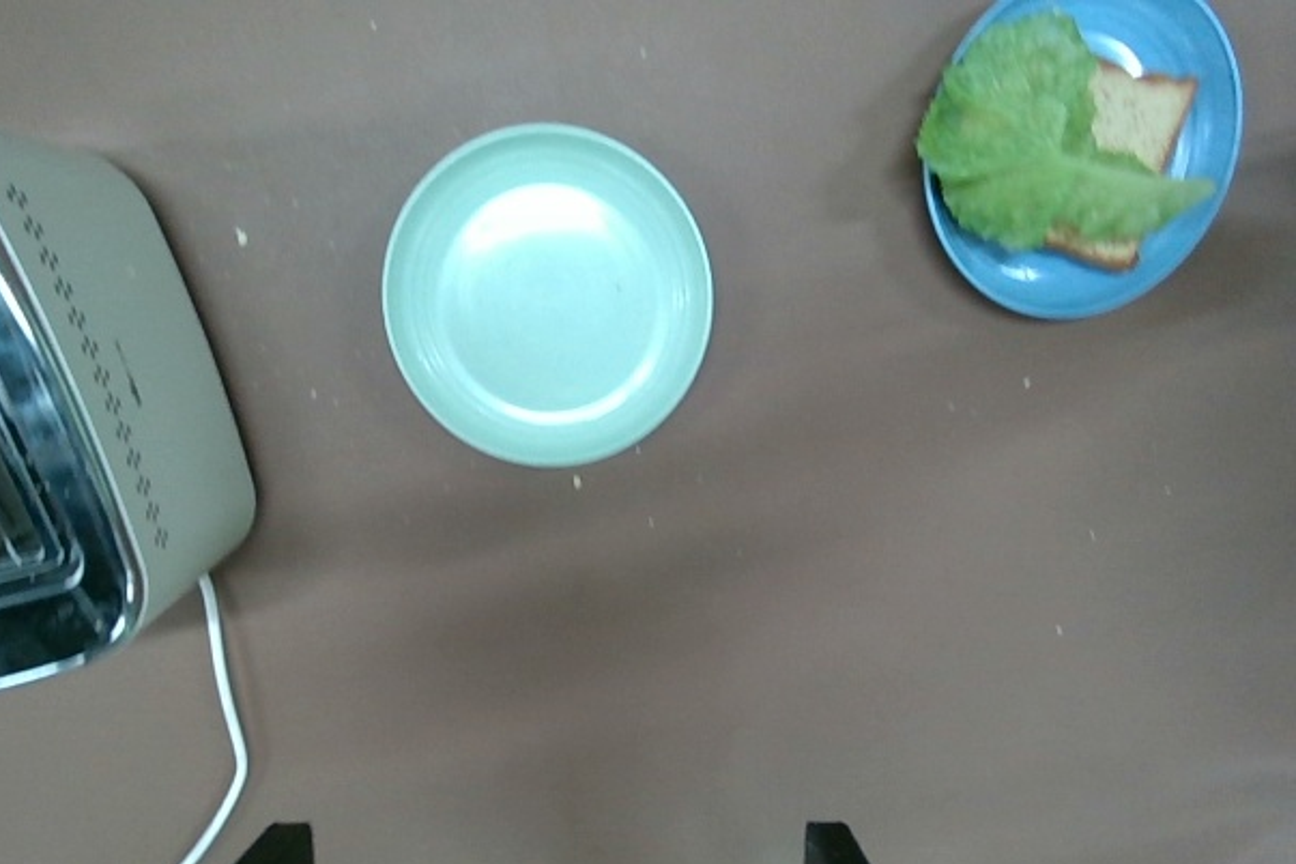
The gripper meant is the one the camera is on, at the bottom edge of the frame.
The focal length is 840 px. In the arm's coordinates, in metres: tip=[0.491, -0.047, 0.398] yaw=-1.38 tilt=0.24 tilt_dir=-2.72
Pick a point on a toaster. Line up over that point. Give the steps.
Toaster: at (84, 473)
Where the gripper would land: (562, 428)
Error right in the picture ≈ -0.207 m
Error up in the picture ≈ 0.024 m (measured in the arm's xy plane; from this camera angle, the point appears below the landing spot)
Picture right, in the arm's axes = (cos(yaw), sin(yaw)) = (cos(-1.38), sin(-1.38)) = (0.190, -0.982)
Picture up, in the arm's axes = (-sin(yaw), cos(yaw)) = (0.982, 0.190)
Move = error right · picture right + error up · picture up = -0.207 · (0.190, -0.982) + 0.024 · (0.982, 0.190) = (-0.016, 0.208) m
Target = tip + move = (0.491, -0.047) + (-0.016, 0.208) = (0.475, 0.161) m
Distance to move = √((-0.016)² + 0.208²) = 0.209 m
Lined up before moving (within 0.02 m)? 0.209 ≥ 0.02, so no
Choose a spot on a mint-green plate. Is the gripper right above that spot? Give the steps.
Mint-green plate: at (549, 284)
Where the gripper would land: (562, 428)
Error right in the picture ≈ -0.004 m
Error up in the picture ≈ 0.090 m
Picture right, in the arm's axes = (cos(yaw), sin(yaw)) = (cos(-1.38), sin(-1.38)) = (0.190, -0.982)
Picture up, in the arm's axes = (-sin(yaw), cos(yaw)) = (0.982, 0.190)
Move = error right · picture right + error up · picture up = -0.004 · (0.190, -0.982) + 0.090 · (0.982, 0.190) = (0.088, 0.021) m
Target = tip + move = (0.491, -0.047) + (0.088, 0.021) = (0.579, -0.026) m
Distance to move = √(0.088² + 0.021²) = 0.090 m
Lined up (within 0.02 m)? 0.090 ≥ 0.02, so no
